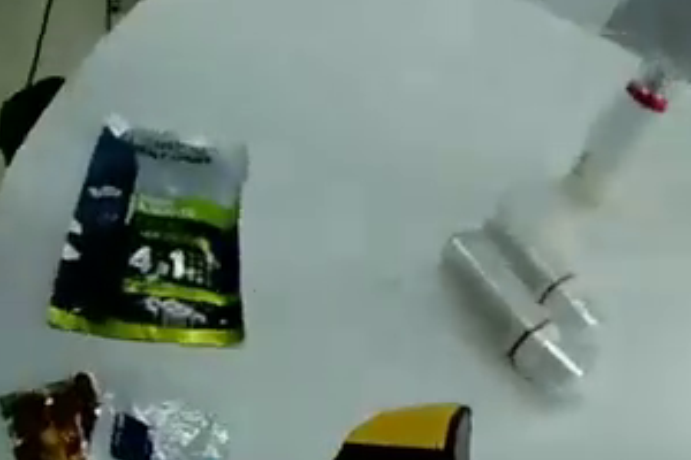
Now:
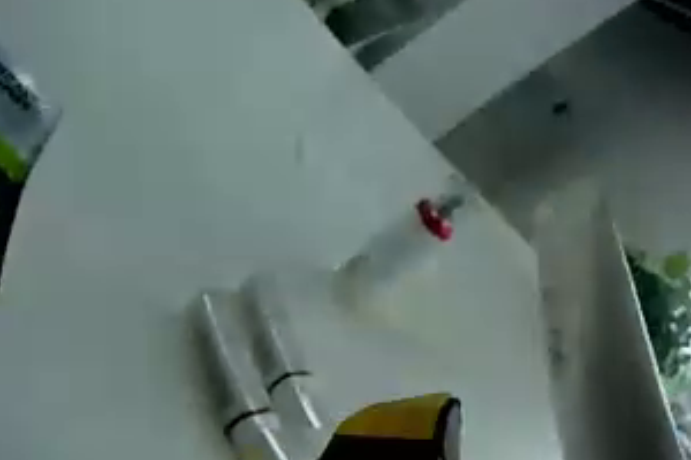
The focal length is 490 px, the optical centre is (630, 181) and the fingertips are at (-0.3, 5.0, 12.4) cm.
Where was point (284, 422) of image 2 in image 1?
[562, 329]
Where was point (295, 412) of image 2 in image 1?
[571, 317]
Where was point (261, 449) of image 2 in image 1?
[547, 362]
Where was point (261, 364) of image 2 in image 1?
[528, 281]
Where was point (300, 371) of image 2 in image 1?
[565, 277]
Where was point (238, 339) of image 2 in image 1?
[500, 266]
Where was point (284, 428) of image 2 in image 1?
[564, 336]
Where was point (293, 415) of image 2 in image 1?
[569, 320]
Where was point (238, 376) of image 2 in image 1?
[509, 300]
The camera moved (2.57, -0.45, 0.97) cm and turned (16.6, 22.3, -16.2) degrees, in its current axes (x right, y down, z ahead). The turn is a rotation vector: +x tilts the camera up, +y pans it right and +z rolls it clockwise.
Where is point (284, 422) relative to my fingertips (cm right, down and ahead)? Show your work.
In image 1: (562, 329)
Lens distortion: too large to triangulate
Depth by eye ≈ 22.0 cm
Right of the camera ≈ -21.5 cm
Down from the camera ≈ 15.0 cm
From the fingertips = (right, down, depth) - fingertips = (-21.5, 15.0, 22.0) - (-0.3, 5.0, 12.4) = (-21.2, 10.0, 9.6) cm
If I closed now, would that point be between the fingertips? no
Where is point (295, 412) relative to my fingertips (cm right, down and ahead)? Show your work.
In image 1: (571, 317)
Lens distortion: too large to triangulate
Depth by eye ≈ 22.5 cm
Right of the camera ≈ -20.7 cm
Down from the camera ≈ 14.4 cm
From the fingertips = (right, down, depth) - fingertips = (-20.7, 14.4, 22.5) - (-0.3, 5.0, 12.4) = (-20.4, 9.4, 10.1) cm
If I closed now, would that point be between the fingertips? no
